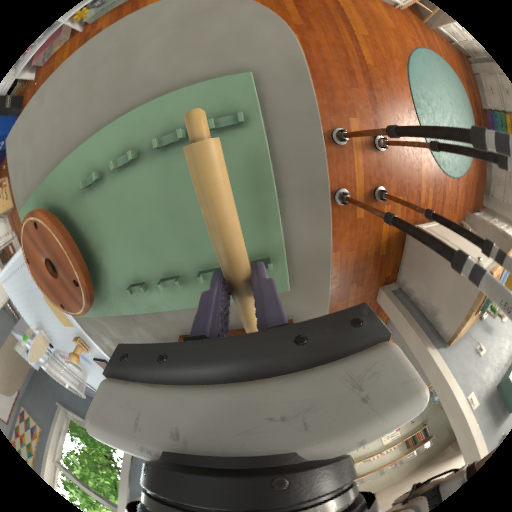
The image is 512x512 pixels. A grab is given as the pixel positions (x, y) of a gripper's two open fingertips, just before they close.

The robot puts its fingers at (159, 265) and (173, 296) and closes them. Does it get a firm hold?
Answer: Yes

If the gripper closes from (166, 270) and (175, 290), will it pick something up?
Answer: Yes

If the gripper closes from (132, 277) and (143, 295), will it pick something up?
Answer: Yes

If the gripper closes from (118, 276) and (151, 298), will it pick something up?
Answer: Yes

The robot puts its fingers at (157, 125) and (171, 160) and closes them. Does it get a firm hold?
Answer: Yes

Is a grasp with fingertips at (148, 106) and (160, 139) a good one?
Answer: No

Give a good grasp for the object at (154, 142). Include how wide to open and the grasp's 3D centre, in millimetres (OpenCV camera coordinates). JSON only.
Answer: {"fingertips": [[167, 124], [173, 154]], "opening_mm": 33, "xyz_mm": [-84, -115, 145]}

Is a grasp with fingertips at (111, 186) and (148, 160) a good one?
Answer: No

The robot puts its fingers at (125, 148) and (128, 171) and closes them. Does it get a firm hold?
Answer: Yes

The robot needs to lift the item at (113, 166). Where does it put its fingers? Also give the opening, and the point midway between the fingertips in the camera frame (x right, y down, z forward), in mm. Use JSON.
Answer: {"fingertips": [[122, 146], [128, 173]], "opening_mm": 33, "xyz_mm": [-141, -103, 147]}

